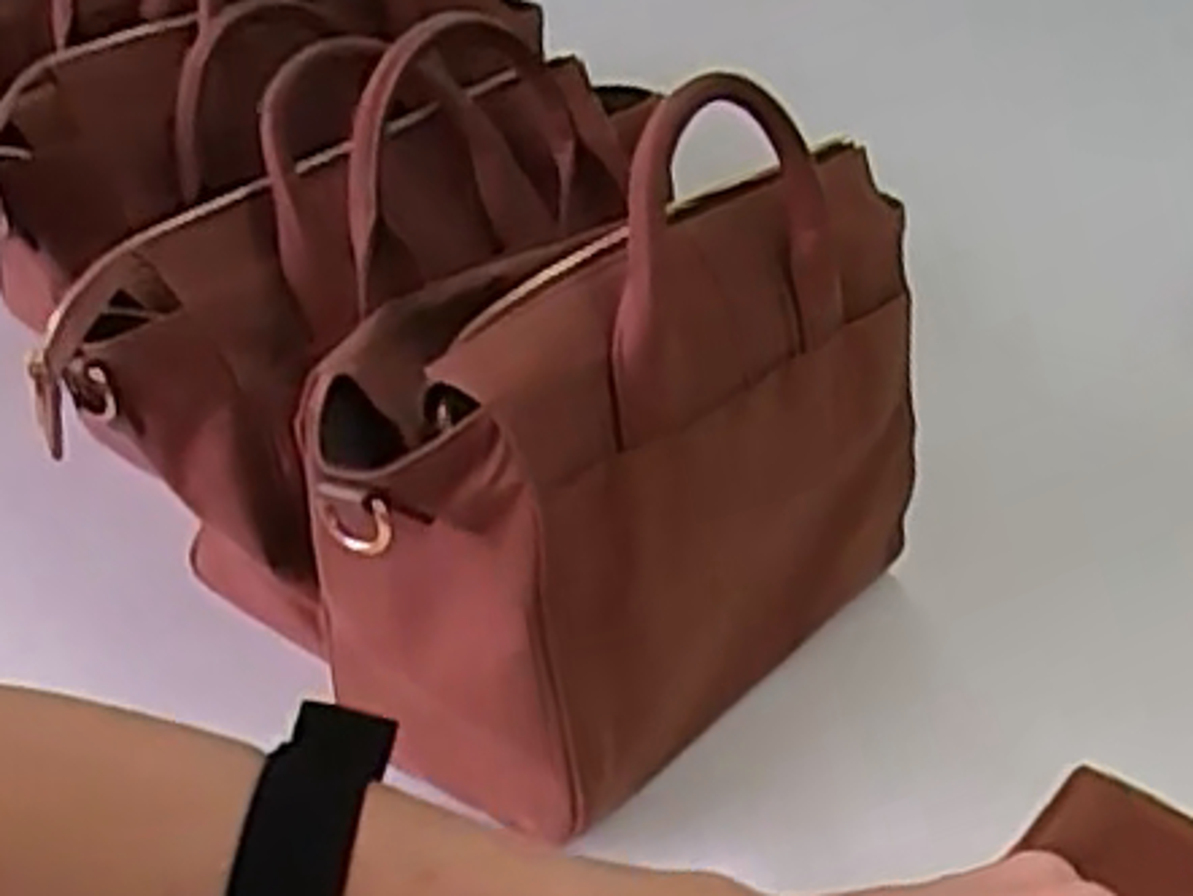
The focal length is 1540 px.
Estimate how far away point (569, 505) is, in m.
0.519
